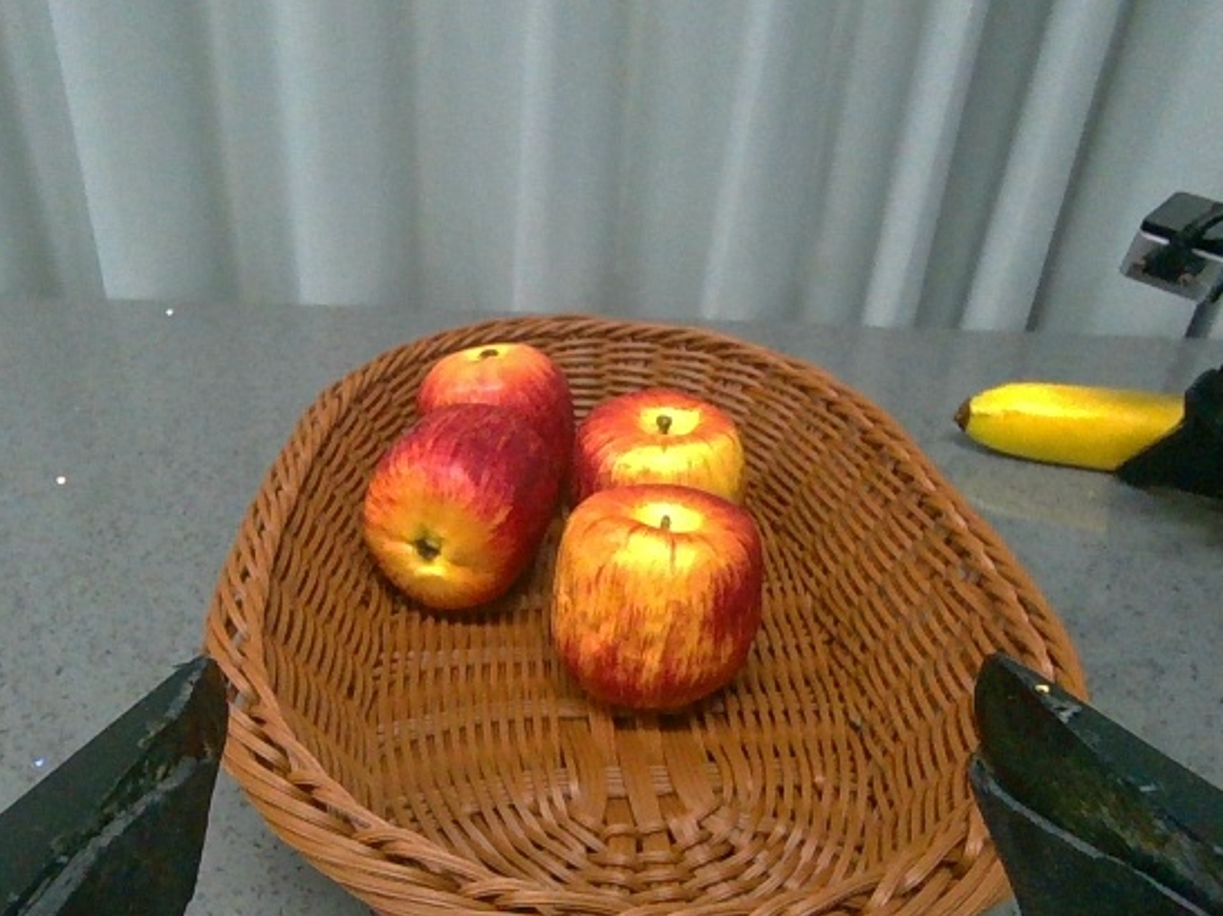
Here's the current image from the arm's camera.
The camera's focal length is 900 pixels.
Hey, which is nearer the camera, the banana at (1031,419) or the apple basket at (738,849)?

The apple basket, by the look of it.

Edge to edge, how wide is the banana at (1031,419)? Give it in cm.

4 centimetres wide.

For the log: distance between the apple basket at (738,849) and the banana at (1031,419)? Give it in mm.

Straight line: 322 millimetres.

